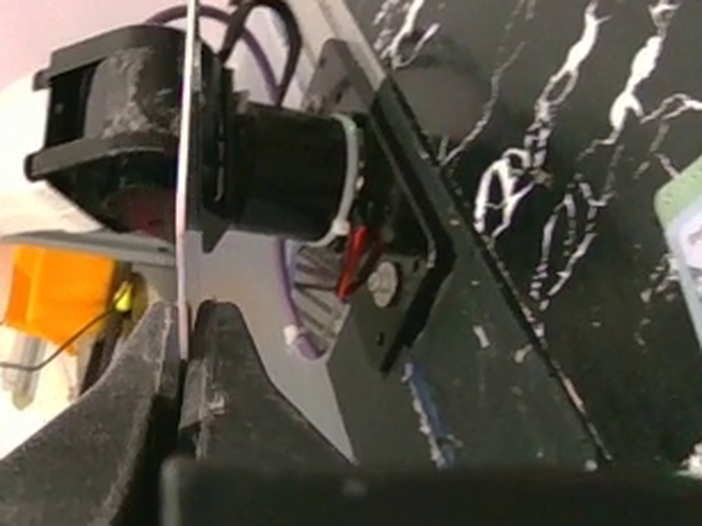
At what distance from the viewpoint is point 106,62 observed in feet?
1.35

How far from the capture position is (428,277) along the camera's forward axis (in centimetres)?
40.1

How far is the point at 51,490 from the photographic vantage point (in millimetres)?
75

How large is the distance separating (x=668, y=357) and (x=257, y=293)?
14.11 inches

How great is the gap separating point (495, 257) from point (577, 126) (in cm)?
5.9

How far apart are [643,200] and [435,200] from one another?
129mm

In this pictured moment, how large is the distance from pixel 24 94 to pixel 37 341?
0.65 metres

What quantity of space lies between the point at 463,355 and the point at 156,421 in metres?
0.29

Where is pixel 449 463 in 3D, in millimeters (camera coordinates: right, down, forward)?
(35, 72, 372)

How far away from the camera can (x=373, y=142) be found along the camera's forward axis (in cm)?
45.9

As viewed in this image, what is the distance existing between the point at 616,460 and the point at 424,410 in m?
0.12

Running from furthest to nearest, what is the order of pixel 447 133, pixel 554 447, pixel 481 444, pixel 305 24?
pixel 305 24, pixel 447 133, pixel 481 444, pixel 554 447

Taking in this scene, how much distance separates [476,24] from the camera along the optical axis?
395 millimetres

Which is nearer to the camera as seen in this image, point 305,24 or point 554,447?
point 554,447

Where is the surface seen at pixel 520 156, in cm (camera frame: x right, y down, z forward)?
(5.8, -3.8, 35.4)

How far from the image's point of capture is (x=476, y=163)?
384 mm

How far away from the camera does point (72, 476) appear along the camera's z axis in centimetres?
7.9

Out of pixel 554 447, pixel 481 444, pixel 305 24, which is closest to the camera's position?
pixel 554 447

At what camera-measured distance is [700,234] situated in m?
0.25

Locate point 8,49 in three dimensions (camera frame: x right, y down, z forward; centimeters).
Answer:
(-25.3, -15.7, 69.9)

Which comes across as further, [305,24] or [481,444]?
[305,24]

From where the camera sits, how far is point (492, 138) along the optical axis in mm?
374
